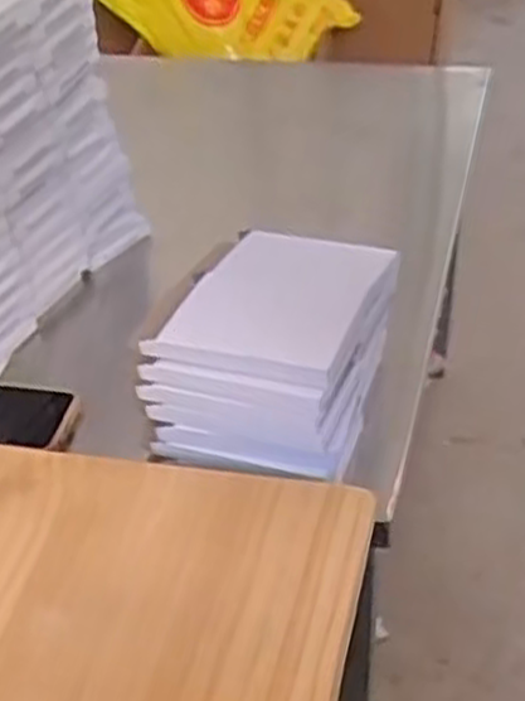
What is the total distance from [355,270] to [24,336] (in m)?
0.35

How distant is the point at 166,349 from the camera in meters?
0.65

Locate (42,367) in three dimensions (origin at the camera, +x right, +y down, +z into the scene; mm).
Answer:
(-215, 19, 907)

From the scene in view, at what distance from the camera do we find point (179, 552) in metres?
0.58

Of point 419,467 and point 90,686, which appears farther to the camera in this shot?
point 419,467

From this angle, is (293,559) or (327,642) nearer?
(327,642)

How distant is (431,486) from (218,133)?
620 millimetres

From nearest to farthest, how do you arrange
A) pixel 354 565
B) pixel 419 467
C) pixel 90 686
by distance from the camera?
pixel 90 686 → pixel 354 565 → pixel 419 467

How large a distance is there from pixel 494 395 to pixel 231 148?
0.56 m

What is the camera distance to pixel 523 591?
47.44 inches

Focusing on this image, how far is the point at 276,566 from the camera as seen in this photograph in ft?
1.85

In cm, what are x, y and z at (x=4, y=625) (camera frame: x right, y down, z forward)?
(-16.1, 17.0, 54.9)

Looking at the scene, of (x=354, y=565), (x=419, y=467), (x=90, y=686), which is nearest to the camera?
(x=90, y=686)

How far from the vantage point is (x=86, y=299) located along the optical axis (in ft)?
3.16

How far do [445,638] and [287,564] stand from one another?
65.3cm

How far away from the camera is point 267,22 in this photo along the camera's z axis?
5.715 ft

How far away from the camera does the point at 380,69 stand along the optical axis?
4.396 feet

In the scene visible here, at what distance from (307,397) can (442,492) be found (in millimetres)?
789

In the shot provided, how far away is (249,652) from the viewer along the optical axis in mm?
515

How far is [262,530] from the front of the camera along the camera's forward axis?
591mm

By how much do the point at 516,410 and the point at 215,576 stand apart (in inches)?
38.18

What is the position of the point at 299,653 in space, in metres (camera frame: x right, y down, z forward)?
(0.021, 0.175, 0.511)
